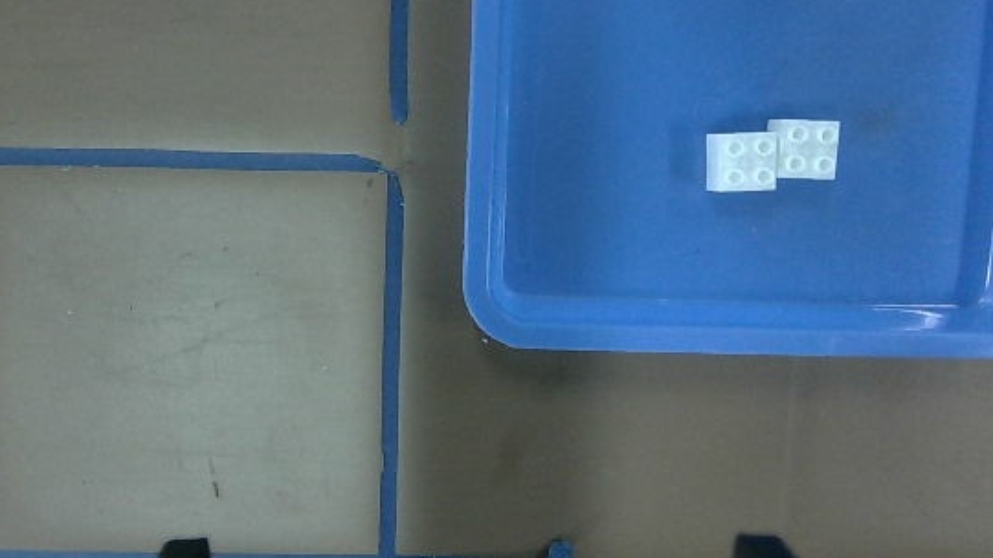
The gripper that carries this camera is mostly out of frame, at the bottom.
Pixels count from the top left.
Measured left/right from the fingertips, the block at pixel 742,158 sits 0.166 m to the right.
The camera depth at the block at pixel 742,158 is 0.464 m.
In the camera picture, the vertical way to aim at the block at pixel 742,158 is up.
